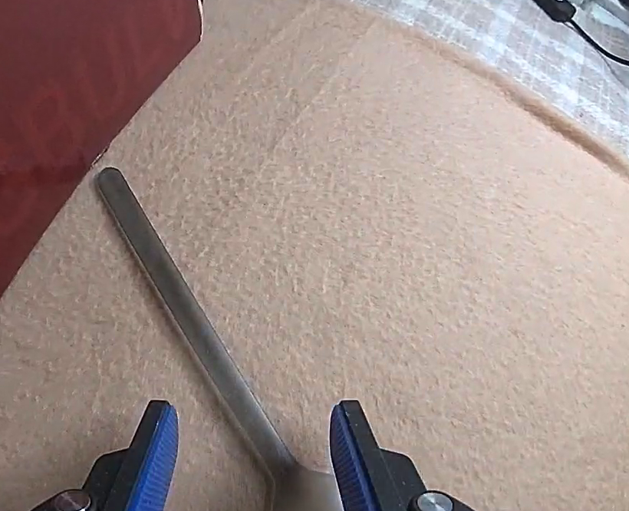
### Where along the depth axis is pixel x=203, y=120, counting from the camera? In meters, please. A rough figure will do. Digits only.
0.18

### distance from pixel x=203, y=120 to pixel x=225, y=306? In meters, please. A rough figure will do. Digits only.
0.08

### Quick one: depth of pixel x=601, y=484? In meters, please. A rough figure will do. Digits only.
0.14

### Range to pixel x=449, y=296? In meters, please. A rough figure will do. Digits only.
0.16

